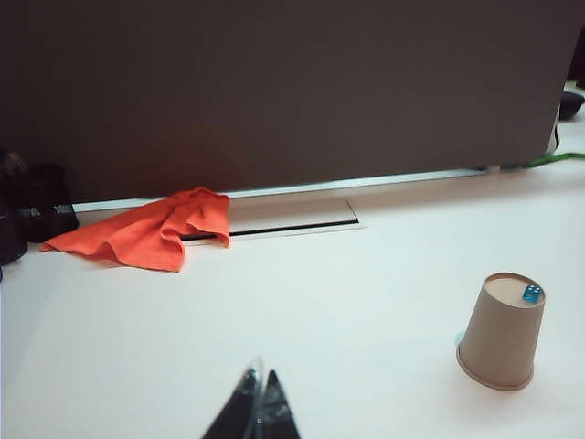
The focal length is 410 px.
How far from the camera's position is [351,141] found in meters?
0.736

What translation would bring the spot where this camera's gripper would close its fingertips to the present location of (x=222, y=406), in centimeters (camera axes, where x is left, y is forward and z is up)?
(6.3, 29.6, -13.6)

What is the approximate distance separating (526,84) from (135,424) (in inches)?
30.42

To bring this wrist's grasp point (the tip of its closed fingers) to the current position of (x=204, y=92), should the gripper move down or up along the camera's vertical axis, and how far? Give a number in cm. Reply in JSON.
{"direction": "up", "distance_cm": 23.8}

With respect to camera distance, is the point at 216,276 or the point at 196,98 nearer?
the point at 216,276

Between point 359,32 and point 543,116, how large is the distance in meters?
0.392

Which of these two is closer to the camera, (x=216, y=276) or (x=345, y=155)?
(x=216, y=276)

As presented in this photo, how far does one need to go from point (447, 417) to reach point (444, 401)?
0.056ft

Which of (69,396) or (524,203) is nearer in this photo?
(69,396)

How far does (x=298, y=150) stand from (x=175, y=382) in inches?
17.40

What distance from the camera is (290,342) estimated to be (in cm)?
45.7

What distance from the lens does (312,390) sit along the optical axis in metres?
0.402

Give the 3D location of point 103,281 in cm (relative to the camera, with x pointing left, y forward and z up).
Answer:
(26.6, 56.5, -8.2)

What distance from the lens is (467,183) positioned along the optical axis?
0.798 meters

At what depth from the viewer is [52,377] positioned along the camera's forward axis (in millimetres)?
426

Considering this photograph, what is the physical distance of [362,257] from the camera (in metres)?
0.595

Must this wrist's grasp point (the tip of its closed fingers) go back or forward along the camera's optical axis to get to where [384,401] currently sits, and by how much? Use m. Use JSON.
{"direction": "forward", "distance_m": 0.295}

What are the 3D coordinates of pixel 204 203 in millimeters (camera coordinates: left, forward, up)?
(161, 694, 29)

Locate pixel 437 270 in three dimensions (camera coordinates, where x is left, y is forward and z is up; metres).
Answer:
(-0.186, 0.563, -0.067)

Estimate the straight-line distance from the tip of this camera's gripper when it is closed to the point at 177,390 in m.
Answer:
0.356

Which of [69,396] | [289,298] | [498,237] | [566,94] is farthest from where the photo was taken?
[566,94]

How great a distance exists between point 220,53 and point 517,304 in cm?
51.8

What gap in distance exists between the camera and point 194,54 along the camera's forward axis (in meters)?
0.620

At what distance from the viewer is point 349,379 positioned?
0.412 metres

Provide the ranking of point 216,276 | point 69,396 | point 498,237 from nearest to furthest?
point 69,396
point 216,276
point 498,237

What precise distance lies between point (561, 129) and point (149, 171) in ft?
3.286

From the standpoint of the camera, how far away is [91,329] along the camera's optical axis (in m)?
0.485
